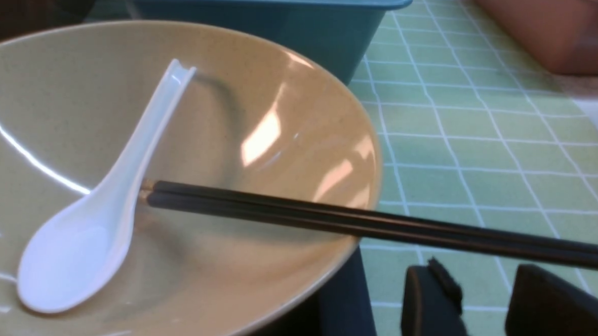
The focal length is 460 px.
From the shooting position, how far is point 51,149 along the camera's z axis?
0.887ft

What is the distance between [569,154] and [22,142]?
388mm

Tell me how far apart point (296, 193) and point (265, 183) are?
0.03 m

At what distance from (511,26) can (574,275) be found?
0.34m

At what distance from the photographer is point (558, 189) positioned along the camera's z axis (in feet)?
1.10

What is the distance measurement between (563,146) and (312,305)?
274 mm

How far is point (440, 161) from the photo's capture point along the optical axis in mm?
351

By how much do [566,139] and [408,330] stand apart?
36.7 centimetres

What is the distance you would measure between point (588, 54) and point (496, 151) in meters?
0.18

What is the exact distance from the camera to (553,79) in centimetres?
46.3

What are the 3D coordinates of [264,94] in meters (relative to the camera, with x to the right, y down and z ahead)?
(-0.020, -0.043, 0.269)

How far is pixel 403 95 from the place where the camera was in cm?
41.9

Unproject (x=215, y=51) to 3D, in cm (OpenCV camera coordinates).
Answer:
(-5.0, -7.0, 27.8)

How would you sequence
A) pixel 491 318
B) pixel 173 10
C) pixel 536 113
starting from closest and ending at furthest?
pixel 491 318, pixel 173 10, pixel 536 113

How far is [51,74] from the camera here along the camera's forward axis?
0.892 feet

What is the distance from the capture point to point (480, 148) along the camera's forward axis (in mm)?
367

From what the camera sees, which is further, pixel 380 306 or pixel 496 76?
pixel 496 76

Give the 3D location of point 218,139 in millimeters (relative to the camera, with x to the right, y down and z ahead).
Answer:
(-48, -17, 277)

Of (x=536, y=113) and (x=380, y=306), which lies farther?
(x=536, y=113)

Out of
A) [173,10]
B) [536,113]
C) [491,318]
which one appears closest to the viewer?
[491,318]

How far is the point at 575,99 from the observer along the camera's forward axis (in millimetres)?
436

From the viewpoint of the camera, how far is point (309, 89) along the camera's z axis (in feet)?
0.83

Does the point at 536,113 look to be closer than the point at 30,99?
No
